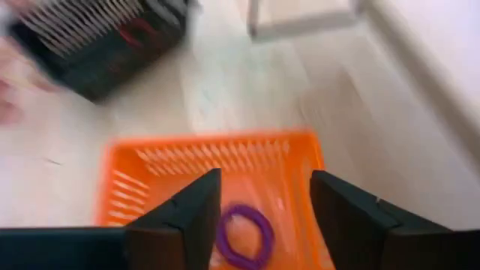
Relative to the gripper, the orange bin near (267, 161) is on the right.
The z-distance from the camera to the orange bin is 21.9 cm.
